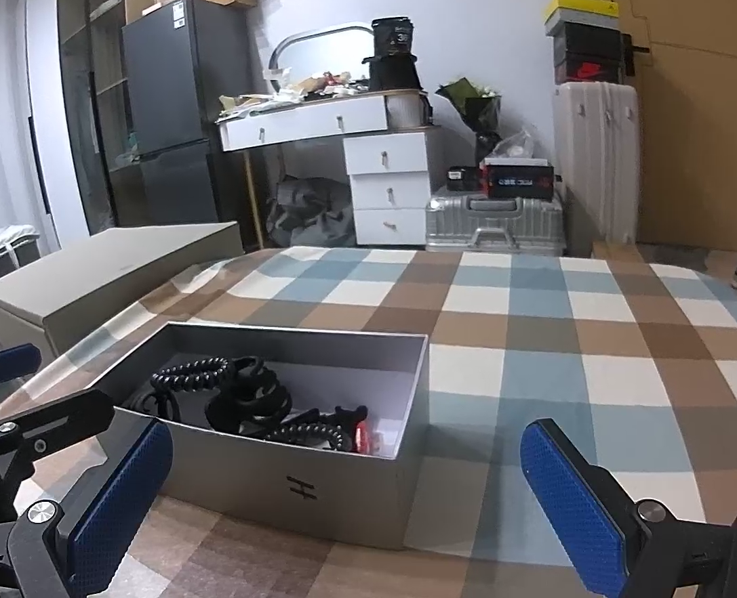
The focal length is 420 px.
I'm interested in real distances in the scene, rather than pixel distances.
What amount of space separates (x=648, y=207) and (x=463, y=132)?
996 mm

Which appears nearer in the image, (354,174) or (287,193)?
(354,174)

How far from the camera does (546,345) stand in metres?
0.323

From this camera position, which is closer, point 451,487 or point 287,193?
point 451,487

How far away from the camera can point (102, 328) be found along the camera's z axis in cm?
40.2

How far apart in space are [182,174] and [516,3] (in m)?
1.835

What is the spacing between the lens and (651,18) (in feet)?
4.225

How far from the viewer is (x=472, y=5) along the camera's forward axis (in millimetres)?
1558

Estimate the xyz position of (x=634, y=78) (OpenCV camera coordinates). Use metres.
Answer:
(1.253, -1.023, 1.456)

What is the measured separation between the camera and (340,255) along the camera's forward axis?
584 millimetres

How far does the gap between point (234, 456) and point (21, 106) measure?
3533mm

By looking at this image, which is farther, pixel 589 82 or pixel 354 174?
pixel 354 174

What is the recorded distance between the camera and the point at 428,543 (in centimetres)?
17.2

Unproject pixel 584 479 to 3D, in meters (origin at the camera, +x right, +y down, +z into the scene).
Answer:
(0.048, 0.040, 0.077)

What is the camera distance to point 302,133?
1.649 meters

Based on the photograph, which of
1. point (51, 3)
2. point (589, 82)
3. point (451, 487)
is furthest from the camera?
point (51, 3)

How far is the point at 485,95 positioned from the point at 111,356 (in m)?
1.681

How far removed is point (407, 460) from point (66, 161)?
3.121 m

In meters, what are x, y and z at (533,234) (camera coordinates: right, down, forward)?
(0.545, -0.211, 1.289)

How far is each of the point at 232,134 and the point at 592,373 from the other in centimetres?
188.2

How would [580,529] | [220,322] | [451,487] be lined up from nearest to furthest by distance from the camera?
[580,529] < [451,487] < [220,322]

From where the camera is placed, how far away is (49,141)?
2.192 meters

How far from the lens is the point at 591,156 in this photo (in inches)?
50.61
